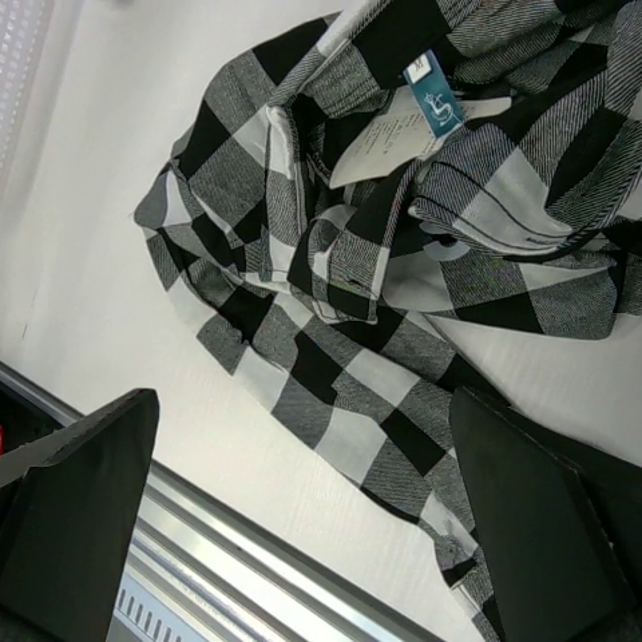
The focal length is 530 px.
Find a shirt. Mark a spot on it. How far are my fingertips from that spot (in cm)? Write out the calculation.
Where the fingertips would meet: at (301, 395), depth ≈ 14.9 cm
Shirt: at (559, 210), depth ≈ 16.2 cm
Ahead = object depth - fingertip depth = 16.2 - 14.9 = 1.3 cm
Right of the fingertips ≈ 8.0 cm
Down from the fingertips ≈ -5.5 cm
Distance = sqrt(ahead^2 + right^2 + down^2) = sqrt(1.3^2 + 8.0^2 + (-5.5)^2) = 9.8 cm
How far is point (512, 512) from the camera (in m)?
0.107
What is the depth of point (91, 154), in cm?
48.4
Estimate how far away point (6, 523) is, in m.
0.073
